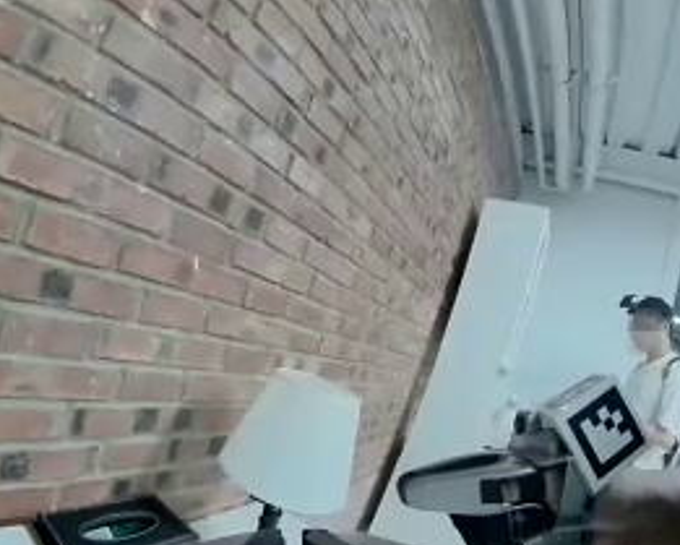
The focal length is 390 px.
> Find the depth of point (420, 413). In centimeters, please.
Maybe 154.7 centimeters.
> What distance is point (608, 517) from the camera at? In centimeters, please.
It's about 23.9 centimeters away.
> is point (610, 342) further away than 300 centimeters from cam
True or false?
False.
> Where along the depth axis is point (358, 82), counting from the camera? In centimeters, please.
82.7 centimeters.
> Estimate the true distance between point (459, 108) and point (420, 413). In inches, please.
Somewhere around 46.5 inches.
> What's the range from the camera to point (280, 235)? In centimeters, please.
About 71.4 centimeters.
